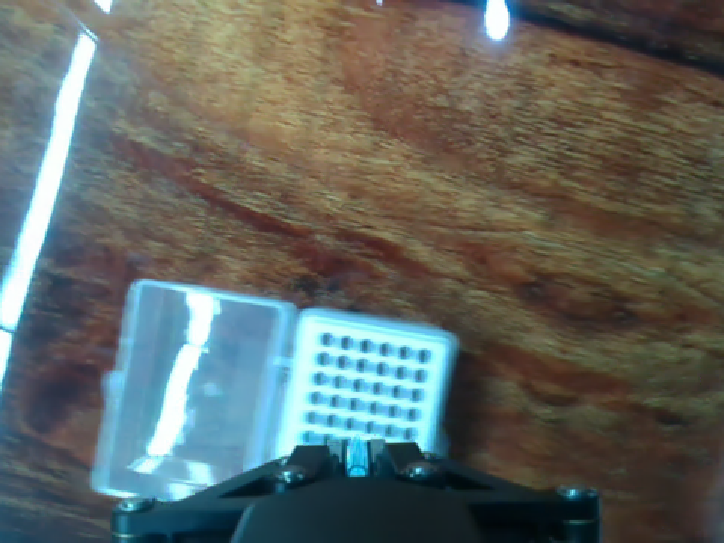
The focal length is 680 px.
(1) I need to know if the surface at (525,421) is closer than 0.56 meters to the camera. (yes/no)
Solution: yes
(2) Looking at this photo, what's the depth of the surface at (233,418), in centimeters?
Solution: 42.1 centimeters
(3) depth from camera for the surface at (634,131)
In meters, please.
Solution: 0.417 meters
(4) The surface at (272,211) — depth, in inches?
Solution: 16.5 inches
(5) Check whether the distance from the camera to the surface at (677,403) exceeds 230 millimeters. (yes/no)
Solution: yes
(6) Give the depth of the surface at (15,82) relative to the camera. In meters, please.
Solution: 0.416 meters
